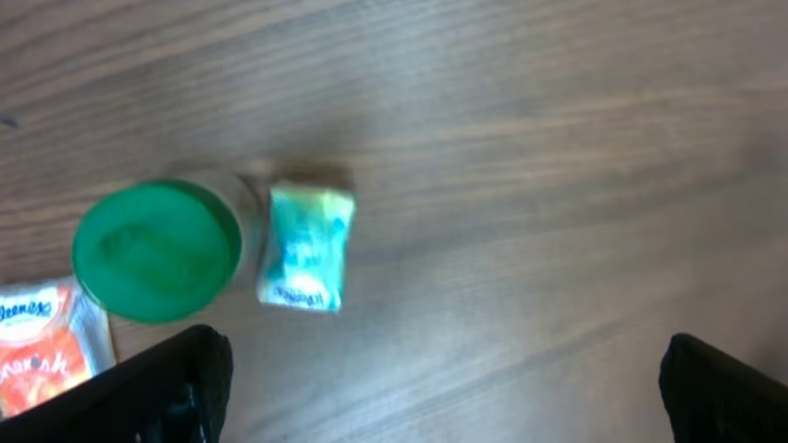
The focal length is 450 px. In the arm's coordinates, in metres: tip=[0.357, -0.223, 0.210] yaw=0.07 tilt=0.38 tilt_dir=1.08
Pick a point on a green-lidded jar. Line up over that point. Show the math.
Green-lidded jar: at (167, 238)
Where the gripper would land: (375, 201)
Offset right in the picture ≈ -0.098 m
Offset up in the picture ≈ -0.003 m
Picture right, in the arm's axes = (cos(yaw), sin(yaw)) = (cos(0.07), sin(0.07)) = (0.998, 0.070)
Picture up, in the arm's axes = (-sin(yaw), cos(yaw)) = (-0.070, 0.998)
Move = offset right * picture right + offset up * picture up = -0.098 * (0.998, 0.070) + (-0.003) * (-0.070, 0.998) = (-0.098, -0.010) m
Goal = tip + move = (0.357, -0.223) + (-0.098, -0.010) = (0.259, -0.233) m
Distance to move = sqrt((-0.098)^2 + (-0.010)^2) = 0.099 m
Lined up before moving (within 0.02 m)? 0.099 >= 0.02, so no
